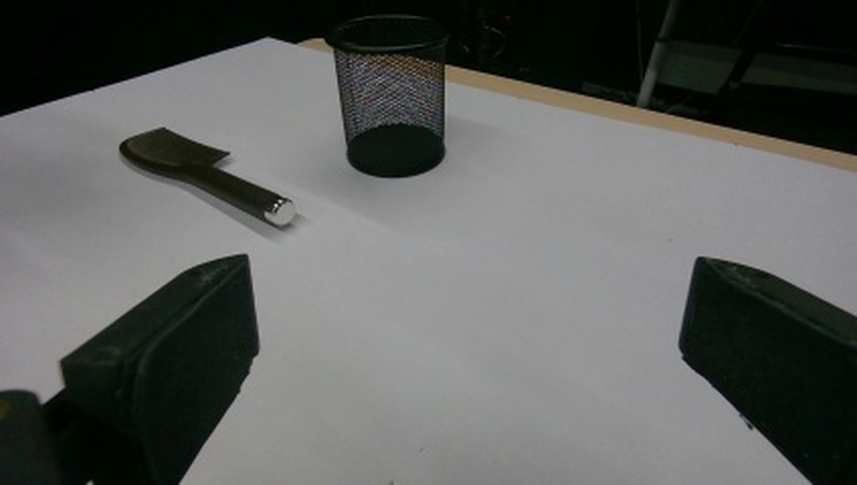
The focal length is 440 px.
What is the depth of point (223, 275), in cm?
7.6
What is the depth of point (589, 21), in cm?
159.1
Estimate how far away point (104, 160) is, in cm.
36.7
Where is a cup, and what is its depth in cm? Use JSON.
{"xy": [395, 67], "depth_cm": 29.0}
